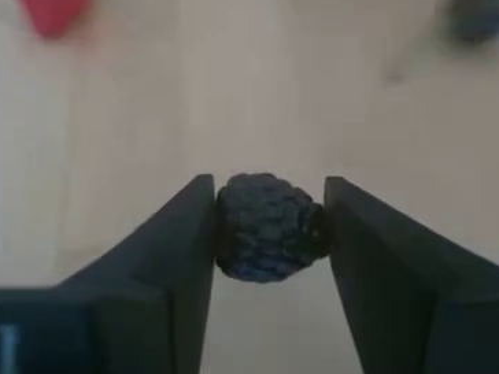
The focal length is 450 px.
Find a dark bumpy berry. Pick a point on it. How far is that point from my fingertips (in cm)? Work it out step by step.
Where the fingertips would meet: pixel (273, 203), depth ≈ 10.9 cm
Dark bumpy berry: pixel (269, 230), depth ≈ 9.7 cm
Forward = object depth - fingertip depth = 9.7 - 10.9 = -1.2 cm
Right of the fingertips ≈ -0.2 cm
Down from the fingertips ≈ 0.4 cm
Straight-line distance = sqrt(forward^2 + right^2 + down^2) = sqrt((-1.2)^2 + (-0.2)^2 + 0.4^2) = 1.3 cm
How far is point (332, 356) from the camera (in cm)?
13.3
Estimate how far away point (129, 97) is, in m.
0.178
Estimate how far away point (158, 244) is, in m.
0.069
